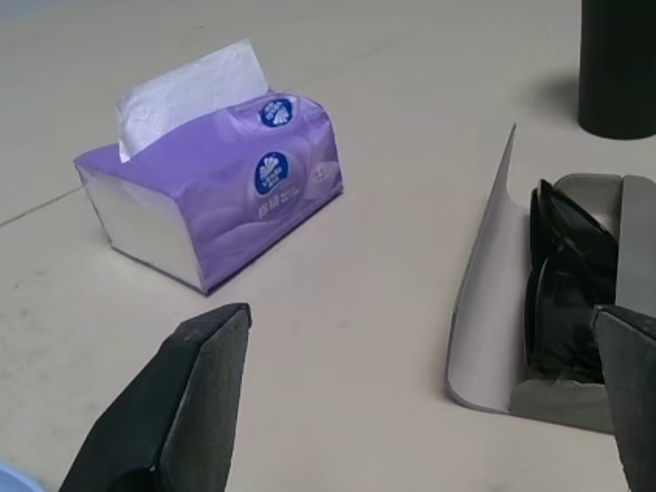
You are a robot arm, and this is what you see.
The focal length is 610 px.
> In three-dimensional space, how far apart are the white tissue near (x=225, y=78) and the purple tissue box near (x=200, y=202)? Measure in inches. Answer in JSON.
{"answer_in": 3.6}
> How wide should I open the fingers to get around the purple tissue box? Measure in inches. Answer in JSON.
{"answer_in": 3.3}
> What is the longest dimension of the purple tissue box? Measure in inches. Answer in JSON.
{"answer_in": 5.5}
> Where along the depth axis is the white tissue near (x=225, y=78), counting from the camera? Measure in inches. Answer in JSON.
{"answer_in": 13.6}
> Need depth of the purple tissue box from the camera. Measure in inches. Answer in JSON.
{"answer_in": 11.8}
